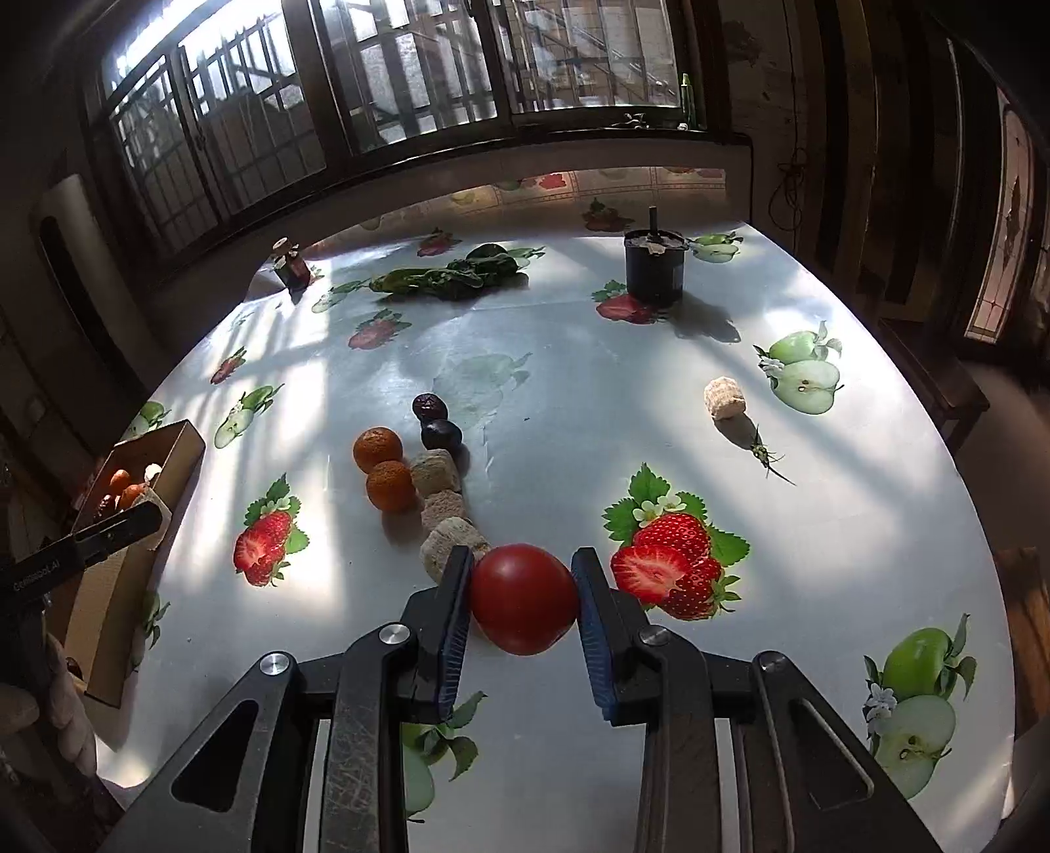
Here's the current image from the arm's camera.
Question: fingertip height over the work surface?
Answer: The drop is 6.8 cm.

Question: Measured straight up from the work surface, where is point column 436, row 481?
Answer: Its height is 1.8 cm.

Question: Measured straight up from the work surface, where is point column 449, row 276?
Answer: It's 2.4 cm up.

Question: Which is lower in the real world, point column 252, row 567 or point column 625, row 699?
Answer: Point column 252, row 567 is lower.

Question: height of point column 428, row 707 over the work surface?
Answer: It's 11.6 cm up.

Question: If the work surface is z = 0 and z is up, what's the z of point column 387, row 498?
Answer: It's 1.6 cm up.

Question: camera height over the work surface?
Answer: It's 18.8 cm up.

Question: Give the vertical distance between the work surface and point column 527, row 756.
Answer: Its height is 0.0 cm.

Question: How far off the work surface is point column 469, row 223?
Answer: Its height is 1.7 cm.

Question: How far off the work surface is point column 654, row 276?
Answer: Its height is 2.6 cm.

